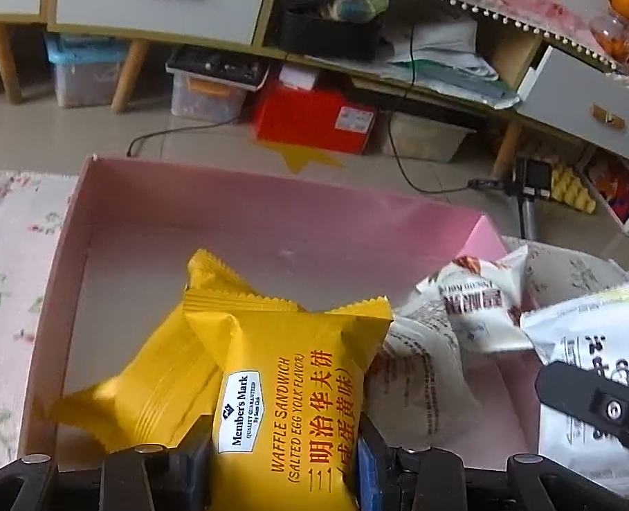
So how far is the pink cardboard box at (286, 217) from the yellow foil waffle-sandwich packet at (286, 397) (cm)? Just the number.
19.1

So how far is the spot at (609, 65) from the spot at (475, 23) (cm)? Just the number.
31.9

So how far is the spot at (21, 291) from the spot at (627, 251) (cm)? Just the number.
141.0

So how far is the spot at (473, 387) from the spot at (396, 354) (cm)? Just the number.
9.2

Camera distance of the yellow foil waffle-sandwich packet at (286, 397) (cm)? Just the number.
12.2

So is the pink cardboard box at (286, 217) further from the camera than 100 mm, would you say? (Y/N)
Y

